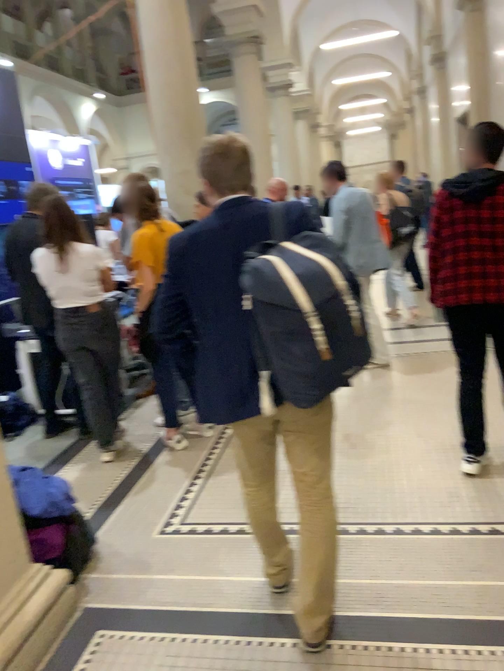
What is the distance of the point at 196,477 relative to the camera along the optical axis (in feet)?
10.7

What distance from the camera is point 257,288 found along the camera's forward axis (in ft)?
4.99

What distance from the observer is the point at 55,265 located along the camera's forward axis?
3314 mm

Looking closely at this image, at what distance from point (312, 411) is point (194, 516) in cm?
130

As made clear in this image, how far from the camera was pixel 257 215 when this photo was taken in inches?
69.7

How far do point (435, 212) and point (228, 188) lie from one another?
147 centimetres

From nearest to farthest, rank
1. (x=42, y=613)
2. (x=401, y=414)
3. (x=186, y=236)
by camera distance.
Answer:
(x=186, y=236), (x=42, y=613), (x=401, y=414)

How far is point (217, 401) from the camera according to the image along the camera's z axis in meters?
1.78

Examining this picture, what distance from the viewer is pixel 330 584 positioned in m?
1.93

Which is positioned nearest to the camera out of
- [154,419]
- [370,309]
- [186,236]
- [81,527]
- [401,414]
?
[186,236]

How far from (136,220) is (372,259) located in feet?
6.48

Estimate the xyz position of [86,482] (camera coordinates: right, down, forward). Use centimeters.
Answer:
(-99, 89, 333)

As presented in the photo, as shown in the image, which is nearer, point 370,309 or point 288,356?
point 288,356

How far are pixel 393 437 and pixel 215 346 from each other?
202 centimetres

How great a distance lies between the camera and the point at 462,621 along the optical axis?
194 centimetres

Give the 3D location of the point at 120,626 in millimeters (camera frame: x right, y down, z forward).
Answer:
(-500, 1109, 2119)

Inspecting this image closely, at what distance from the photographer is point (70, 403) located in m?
4.19

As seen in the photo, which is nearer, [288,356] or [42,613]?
[288,356]

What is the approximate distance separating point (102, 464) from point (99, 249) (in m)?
1.36

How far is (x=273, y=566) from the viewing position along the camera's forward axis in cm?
218

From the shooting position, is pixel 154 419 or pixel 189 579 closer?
pixel 189 579

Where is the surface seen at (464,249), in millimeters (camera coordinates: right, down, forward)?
(1052, -421, 2787)

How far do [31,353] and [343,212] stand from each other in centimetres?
267
